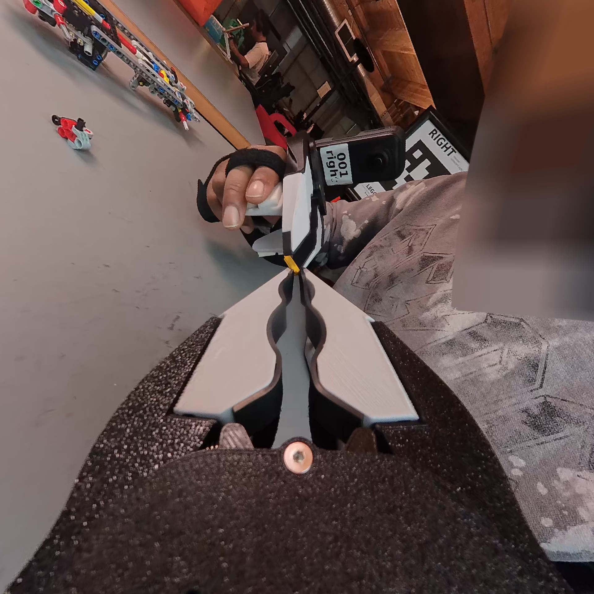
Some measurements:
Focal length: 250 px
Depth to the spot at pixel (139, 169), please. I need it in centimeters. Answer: 26.7 cm
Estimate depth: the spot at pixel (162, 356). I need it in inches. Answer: 6.6 in
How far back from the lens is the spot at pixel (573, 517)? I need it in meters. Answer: 0.158 m
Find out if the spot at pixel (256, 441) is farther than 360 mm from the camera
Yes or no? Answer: no
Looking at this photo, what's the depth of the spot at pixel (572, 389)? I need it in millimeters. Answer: 181 mm
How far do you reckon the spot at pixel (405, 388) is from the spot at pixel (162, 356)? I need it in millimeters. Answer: 155 mm
